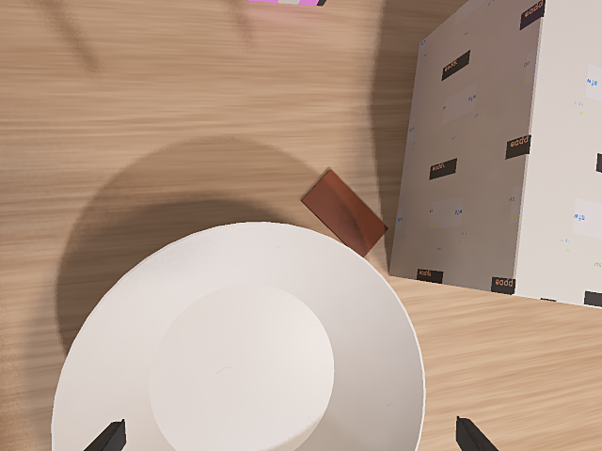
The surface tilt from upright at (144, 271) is 30°.
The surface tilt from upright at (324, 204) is 90°.
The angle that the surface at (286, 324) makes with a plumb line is 90°.
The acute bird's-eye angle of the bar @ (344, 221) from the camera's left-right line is 43°.
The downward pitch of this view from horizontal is 75°.
